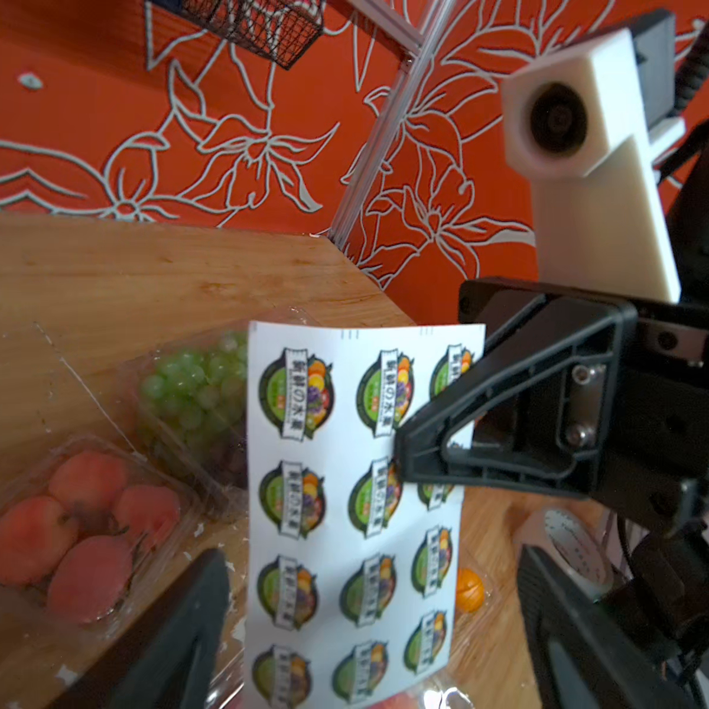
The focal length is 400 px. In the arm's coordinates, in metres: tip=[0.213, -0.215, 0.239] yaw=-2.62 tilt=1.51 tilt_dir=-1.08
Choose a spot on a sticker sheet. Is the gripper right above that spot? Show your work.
Sticker sheet: pixel (322, 491)
Spot straight below the gripper: (300, 655)
Gap right in the image ≈ -0.012 m (measured in the arm's xy plane; from this camera angle, the point appears right of the landing spot)
Gap up in the image ≈ 0.021 m
Image right, in the arm's axes = (cos(yaw), sin(yaw)) = (cos(-2.62), sin(-2.62)) = (-0.867, -0.498)
Image up, in the arm's axes = (-sin(yaw), cos(yaw)) = (0.498, -0.867)
Move = gap right · image right + gap up · image up = -0.012 · (-0.867, -0.498) + 0.021 · (0.498, -0.867) = (0.021, -0.012) m
Goal = tip + move = (0.213, -0.215) + (0.021, -0.012) = (0.234, -0.227) m
Distance to move = √(0.021² + (-0.012)²) = 0.024 m
Lined up (within 0.02 m)? 0.024 ≥ 0.02, so no
